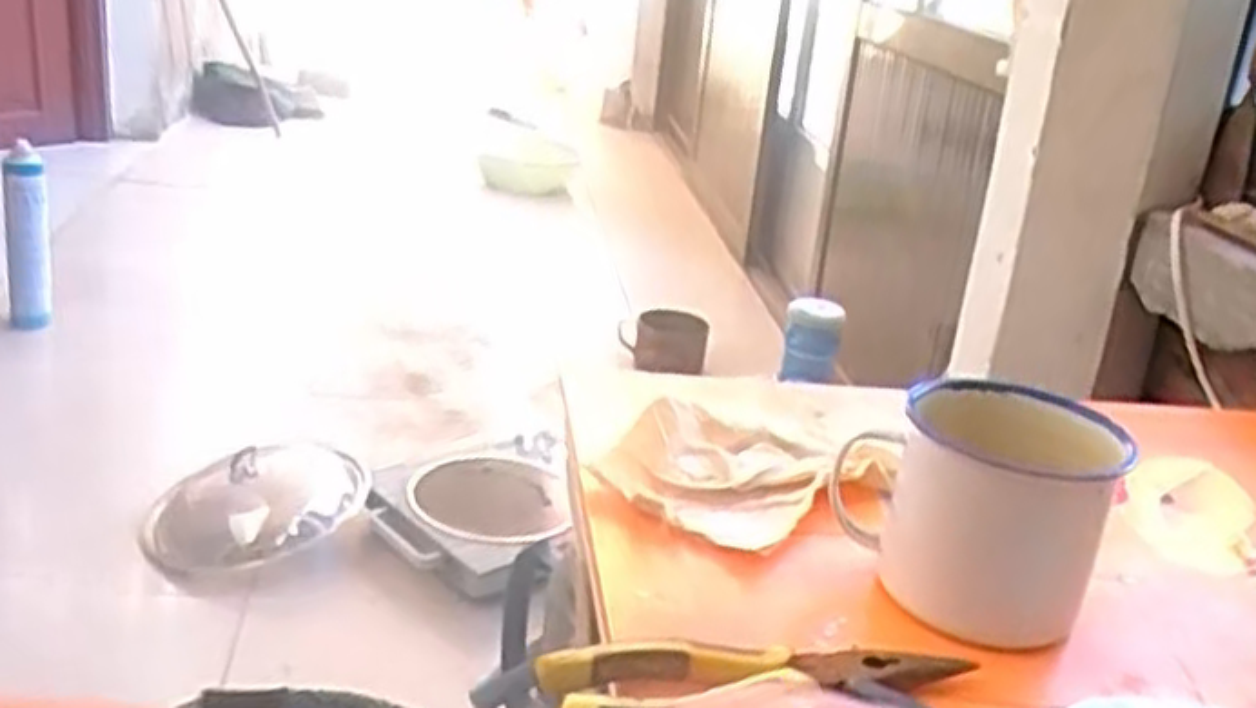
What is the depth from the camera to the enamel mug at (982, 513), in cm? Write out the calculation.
Edge pixels: (837, 453), (1098, 554)
Actual size across the view ~ 13.9 cm
Size in the image = sqrt((1098 - 837)**2 + (554 - 453)**2) = 280 px
Focal length ~ 1230 px
Distance from the camera = focal length * actual size / size in the image = 1230 * 13.9 / 280 = 61.1 cm
